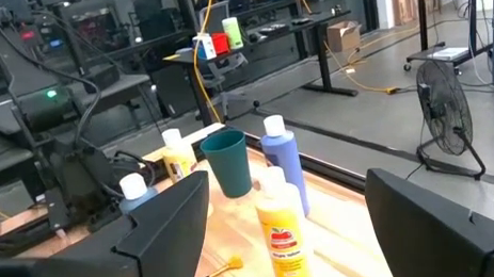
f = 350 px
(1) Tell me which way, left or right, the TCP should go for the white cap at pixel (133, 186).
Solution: Going by the photo, left.
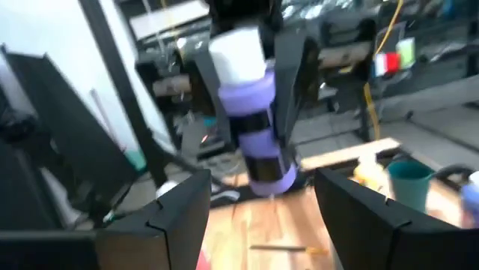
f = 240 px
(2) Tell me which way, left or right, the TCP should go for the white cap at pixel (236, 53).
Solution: Going by the photo, left.
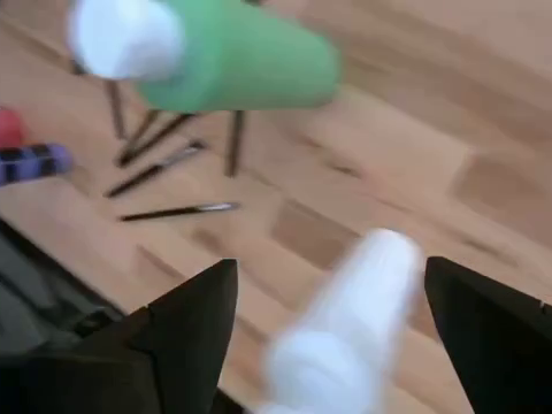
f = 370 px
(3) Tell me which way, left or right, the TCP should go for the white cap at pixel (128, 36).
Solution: Going by the photo, left.
